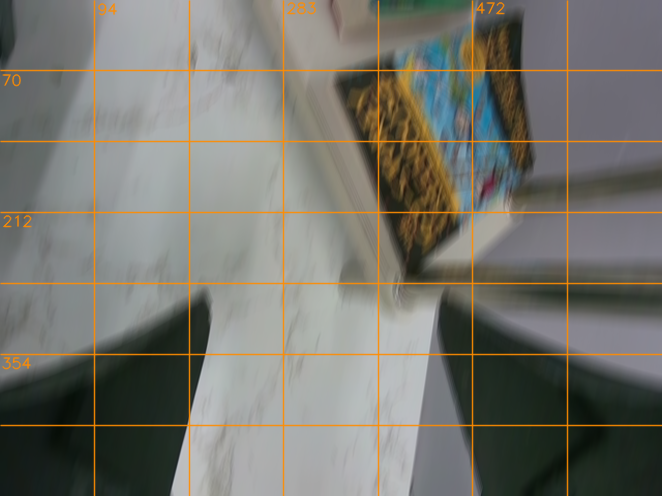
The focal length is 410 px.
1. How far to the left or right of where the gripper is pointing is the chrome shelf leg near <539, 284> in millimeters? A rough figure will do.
106 mm to the right, roughly.
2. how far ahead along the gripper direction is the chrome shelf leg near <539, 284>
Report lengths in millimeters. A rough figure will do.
The chrome shelf leg near <539, 284> is 34 mm ahead.
